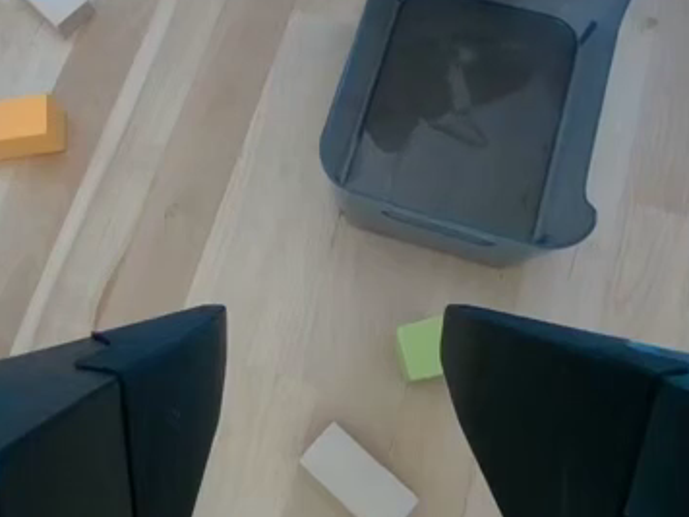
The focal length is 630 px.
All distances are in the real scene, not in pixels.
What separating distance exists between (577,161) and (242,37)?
23.1 cm

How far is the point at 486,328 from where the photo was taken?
9.7 centimetres

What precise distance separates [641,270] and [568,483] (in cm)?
34.4

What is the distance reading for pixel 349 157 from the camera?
399mm

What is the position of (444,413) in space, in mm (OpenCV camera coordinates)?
(55, 87, 366)

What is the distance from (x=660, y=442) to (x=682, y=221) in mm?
376

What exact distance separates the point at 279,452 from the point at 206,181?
17.3 cm

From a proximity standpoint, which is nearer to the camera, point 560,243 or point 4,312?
point 560,243

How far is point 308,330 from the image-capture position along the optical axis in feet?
1.232

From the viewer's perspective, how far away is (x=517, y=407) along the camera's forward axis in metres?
0.090

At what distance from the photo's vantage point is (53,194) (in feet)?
1.291

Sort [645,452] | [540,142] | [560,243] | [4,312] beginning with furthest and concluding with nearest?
[540,142], [4,312], [560,243], [645,452]

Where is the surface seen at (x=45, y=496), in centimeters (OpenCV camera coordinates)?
(-2.4, 1.9, 4.8)

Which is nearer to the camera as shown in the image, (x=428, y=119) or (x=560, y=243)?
(x=560, y=243)

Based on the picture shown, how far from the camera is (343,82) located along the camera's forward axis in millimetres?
334

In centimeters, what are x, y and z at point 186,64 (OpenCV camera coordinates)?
(-10.9, -13.4, 41.9)

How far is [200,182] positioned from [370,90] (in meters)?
0.127

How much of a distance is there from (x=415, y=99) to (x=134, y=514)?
376 millimetres

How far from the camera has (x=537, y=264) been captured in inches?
15.32

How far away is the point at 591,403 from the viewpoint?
75 millimetres

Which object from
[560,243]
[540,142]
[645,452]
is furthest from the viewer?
[540,142]

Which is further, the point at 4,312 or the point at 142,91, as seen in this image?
the point at 142,91

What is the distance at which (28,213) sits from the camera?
1.278 ft
